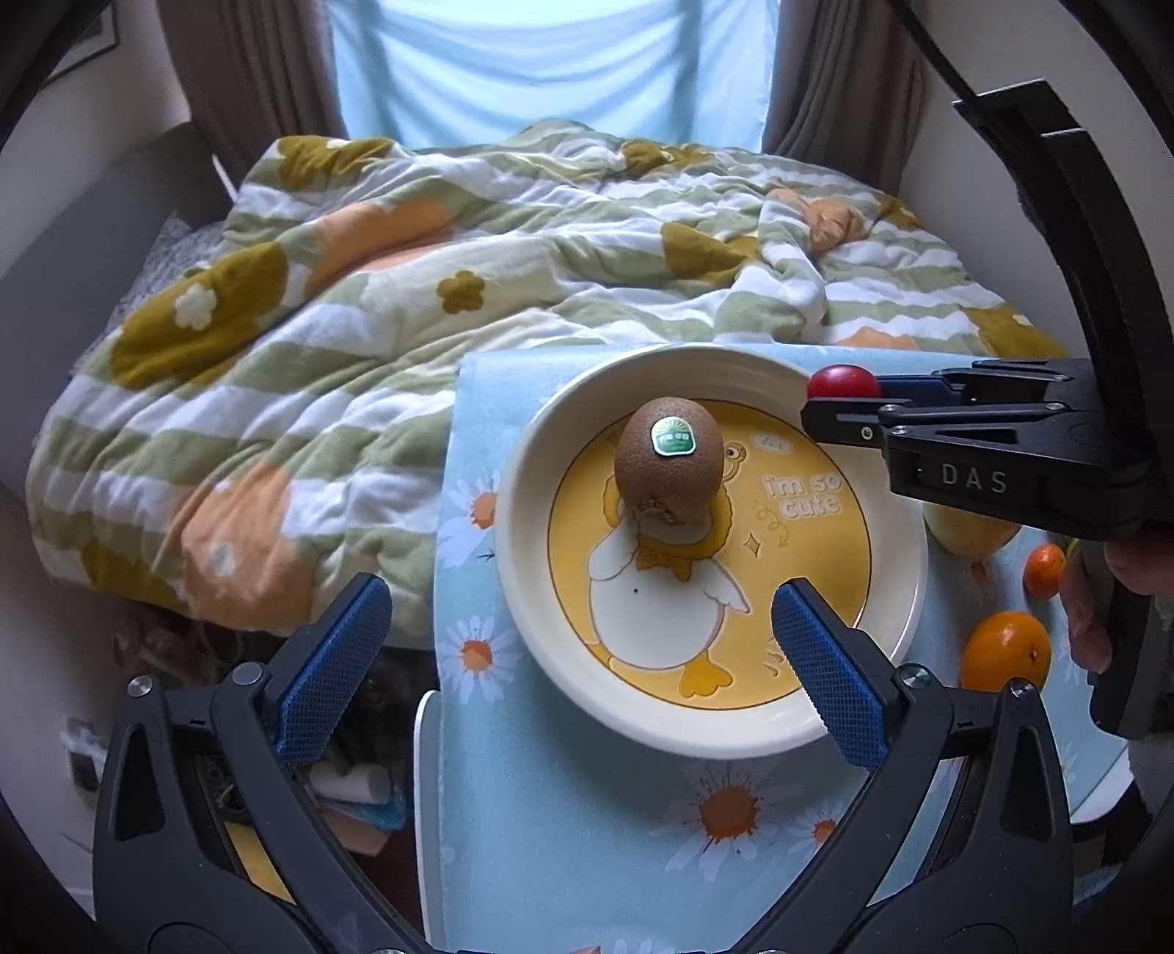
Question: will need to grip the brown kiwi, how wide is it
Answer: roughly 47 mm

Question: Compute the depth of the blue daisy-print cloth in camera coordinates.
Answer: roughly 136 mm

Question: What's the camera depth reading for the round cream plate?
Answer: roughly 181 mm

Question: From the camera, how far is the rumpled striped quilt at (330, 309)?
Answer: roughly 529 mm

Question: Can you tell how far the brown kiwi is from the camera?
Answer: roughly 186 mm

